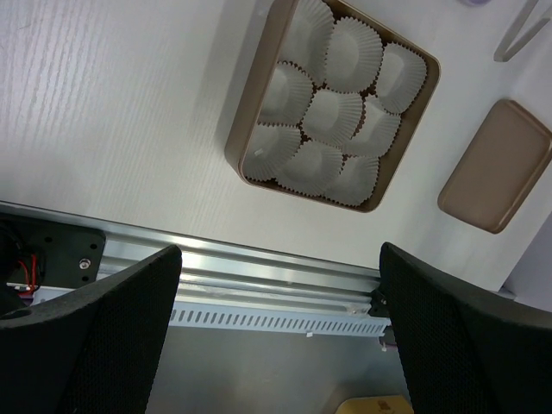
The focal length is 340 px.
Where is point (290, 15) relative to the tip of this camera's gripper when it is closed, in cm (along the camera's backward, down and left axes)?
(-12.9, -17.9, -0.9)

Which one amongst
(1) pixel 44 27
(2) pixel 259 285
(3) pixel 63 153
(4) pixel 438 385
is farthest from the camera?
(2) pixel 259 285

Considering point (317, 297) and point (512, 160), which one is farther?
point (512, 160)

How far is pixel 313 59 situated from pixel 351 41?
5.1 cm

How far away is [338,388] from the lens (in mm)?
626

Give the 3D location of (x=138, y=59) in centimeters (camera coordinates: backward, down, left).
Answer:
(-30.0, -13.4, 12.8)

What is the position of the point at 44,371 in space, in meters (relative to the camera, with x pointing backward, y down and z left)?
(-0.067, 0.032, 0.047)

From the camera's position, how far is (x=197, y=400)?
1.642ft

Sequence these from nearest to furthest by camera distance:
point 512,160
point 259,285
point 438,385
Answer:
1. point 438,385
2. point 259,285
3. point 512,160

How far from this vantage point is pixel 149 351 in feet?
0.379

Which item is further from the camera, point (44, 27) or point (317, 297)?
point (317, 297)

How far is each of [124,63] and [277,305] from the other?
35.3cm

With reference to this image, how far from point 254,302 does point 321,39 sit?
334mm

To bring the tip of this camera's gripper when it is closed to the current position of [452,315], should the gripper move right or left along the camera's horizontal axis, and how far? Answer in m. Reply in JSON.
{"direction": "right", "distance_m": 0.044}

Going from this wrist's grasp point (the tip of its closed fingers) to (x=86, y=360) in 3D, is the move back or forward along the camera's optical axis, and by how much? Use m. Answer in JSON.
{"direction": "back", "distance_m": 0.069}

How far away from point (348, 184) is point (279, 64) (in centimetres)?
16.5

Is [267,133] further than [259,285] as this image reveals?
No

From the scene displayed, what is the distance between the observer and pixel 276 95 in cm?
34.3

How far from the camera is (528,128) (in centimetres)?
52.3

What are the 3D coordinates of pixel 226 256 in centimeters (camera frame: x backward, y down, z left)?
(-42.1, 6.0, 6.9)

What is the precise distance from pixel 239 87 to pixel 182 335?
32.1cm

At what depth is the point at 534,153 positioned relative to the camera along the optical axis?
554 millimetres

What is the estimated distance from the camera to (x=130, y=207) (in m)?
0.352

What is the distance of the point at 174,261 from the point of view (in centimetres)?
14.2

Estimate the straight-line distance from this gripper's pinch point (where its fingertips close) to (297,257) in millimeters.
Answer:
320

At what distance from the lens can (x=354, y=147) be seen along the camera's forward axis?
0.390 m

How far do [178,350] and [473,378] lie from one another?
0.445 metres
